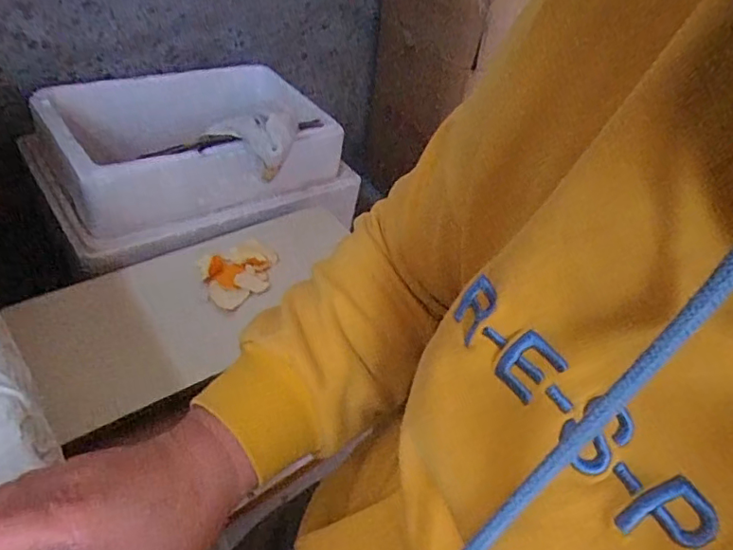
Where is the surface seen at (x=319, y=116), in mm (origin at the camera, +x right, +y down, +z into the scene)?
(-79, -267, 901)

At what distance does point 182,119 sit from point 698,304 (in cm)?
95.4

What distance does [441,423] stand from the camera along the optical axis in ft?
0.690

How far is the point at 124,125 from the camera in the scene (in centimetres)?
91.9

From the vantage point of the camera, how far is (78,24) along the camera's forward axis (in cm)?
81.1

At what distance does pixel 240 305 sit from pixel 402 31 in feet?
2.580

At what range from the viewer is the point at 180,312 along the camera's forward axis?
2.335ft

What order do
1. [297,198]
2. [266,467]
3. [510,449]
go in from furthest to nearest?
[297,198] → [266,467] → [510,449]

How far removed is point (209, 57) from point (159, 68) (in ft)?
0.316

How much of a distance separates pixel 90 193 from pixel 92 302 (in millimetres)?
144

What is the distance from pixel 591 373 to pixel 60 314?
2.190 ft

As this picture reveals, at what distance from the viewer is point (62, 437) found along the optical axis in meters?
0.558

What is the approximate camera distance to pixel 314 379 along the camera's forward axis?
0.316 metres

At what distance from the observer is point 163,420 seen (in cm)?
59.9

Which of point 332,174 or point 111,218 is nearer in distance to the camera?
point 111,218

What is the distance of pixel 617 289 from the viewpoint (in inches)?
6.27

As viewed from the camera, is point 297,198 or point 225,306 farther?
point 297,198

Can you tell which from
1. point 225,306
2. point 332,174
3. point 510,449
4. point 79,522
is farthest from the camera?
point 332,174

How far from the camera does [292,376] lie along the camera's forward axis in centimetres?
31.4

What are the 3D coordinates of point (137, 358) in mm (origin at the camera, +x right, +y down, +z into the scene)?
(-278, 102, 651)

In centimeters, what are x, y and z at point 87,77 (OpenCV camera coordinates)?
(-46.6, -33.0, 89.5)

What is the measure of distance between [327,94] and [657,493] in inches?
47.53

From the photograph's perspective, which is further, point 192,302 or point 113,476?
point 192,302
